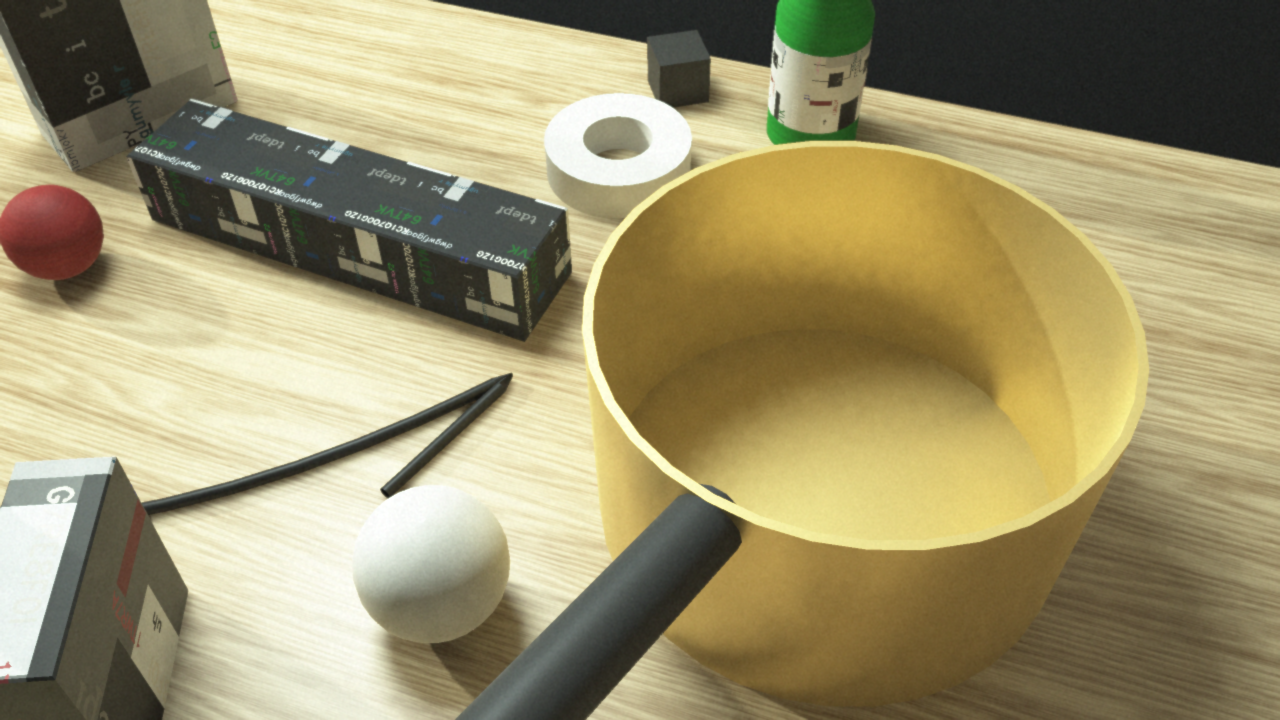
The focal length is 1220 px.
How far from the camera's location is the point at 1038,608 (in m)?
0.398

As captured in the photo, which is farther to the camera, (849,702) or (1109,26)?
(1109,26)

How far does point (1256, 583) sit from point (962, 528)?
10.0cm

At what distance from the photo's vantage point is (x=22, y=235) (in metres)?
0.491

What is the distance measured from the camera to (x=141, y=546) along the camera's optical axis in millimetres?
376

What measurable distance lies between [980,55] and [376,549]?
0.683m

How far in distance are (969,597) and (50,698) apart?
0.250 m

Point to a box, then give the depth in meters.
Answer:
[357, 216], 0.489 meters

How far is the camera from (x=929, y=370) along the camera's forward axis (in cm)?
47.7

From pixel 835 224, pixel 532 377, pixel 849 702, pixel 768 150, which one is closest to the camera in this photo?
pixel 849 702

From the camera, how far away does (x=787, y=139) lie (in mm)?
568

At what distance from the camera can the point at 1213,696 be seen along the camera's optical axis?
15.33 inches

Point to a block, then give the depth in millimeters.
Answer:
(678, 68), 581 millimeters

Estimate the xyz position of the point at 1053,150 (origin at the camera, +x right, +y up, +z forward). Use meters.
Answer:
(0.195, 0.099, 0.574)

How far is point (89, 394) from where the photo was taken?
0.477 meters

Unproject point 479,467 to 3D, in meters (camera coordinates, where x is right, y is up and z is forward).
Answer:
(-0.060, -0.040, 0.452)

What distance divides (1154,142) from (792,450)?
23.19 inches

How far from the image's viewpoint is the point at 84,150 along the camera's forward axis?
1.848 feet

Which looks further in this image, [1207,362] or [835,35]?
[835,35]
